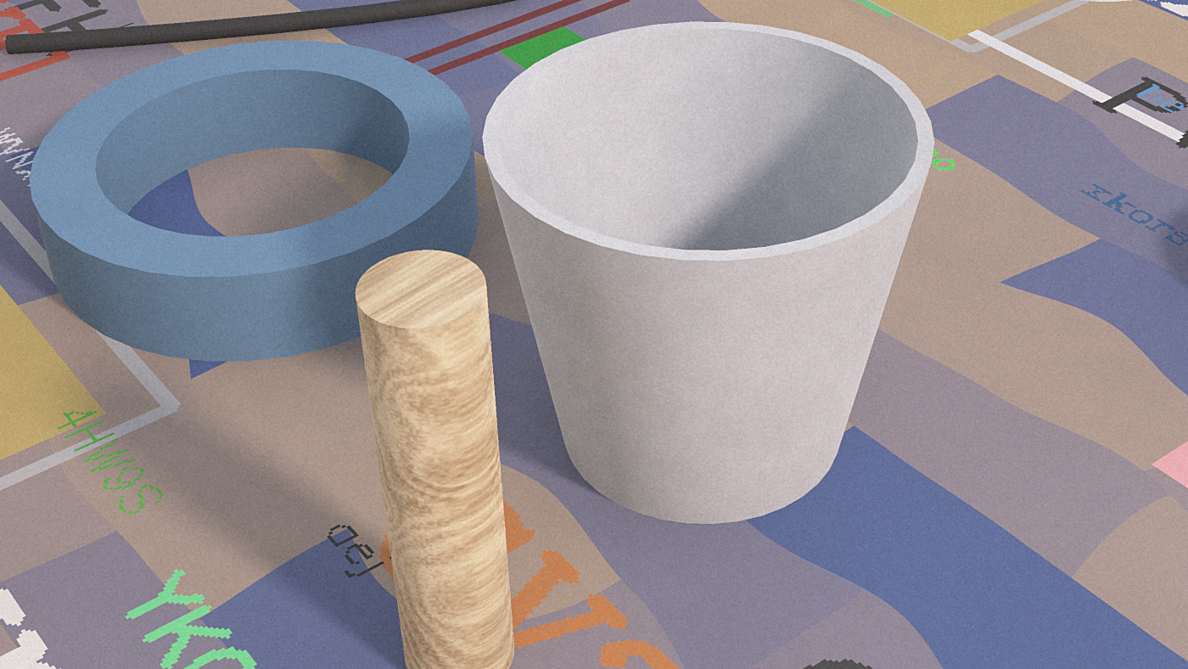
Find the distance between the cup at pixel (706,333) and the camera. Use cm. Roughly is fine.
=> 31
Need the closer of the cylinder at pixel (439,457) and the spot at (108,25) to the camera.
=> cylinder at pixel (439,457)
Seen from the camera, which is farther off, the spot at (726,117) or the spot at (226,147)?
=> spot at (226,147)
